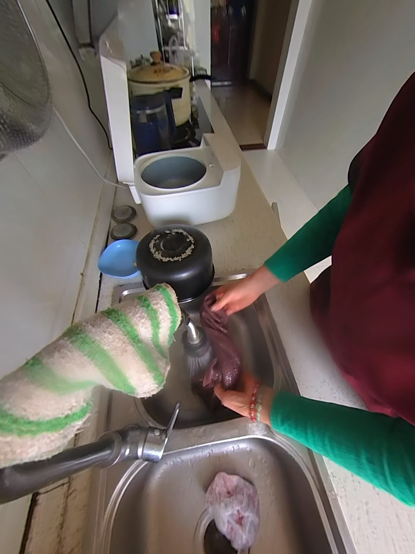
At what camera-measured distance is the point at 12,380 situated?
0.356 feet

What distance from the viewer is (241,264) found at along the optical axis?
583mm

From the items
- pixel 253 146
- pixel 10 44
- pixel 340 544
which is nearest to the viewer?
pixel 10 44

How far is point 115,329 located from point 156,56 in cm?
117.1

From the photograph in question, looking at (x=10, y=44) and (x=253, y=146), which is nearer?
(x=10, y=44)

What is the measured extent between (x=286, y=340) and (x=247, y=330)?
14.6 cm

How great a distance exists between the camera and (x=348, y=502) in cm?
31.7

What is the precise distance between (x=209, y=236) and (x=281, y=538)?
72.5 centimetres

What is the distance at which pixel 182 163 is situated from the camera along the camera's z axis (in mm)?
652

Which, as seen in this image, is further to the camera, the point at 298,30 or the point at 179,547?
the point at 298,30

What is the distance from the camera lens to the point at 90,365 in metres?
0.12

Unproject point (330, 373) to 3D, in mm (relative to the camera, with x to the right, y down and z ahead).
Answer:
(263, 204, 421)

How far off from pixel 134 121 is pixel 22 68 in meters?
0.54

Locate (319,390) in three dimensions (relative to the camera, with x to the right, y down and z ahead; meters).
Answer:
(0.229, 0.230, 0.405)

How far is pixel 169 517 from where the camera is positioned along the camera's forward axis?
16.84 inches

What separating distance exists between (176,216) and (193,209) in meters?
0.05

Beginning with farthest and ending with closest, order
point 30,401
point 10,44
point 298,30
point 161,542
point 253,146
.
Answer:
1. point 253,146
2. point 298,30
3. point 161,542
4. point 10,44
5. point 30,401

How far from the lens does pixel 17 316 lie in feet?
2.06

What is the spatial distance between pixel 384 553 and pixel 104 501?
0.43 m

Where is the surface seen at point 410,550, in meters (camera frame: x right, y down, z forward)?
(0.302, 0.405, 0.292)

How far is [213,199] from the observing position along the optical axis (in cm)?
58.2

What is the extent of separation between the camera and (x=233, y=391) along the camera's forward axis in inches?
15.21

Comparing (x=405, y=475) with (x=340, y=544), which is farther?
(x=340, y=544)
